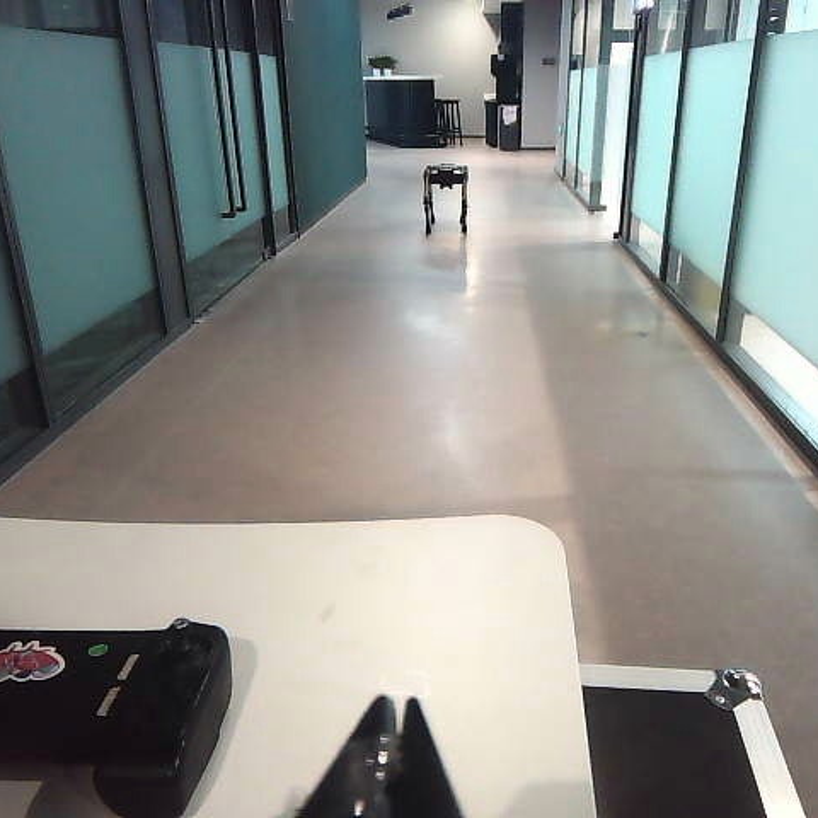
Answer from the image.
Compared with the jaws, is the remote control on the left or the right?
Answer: Left
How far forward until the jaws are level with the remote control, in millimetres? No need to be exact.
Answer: 183 mm
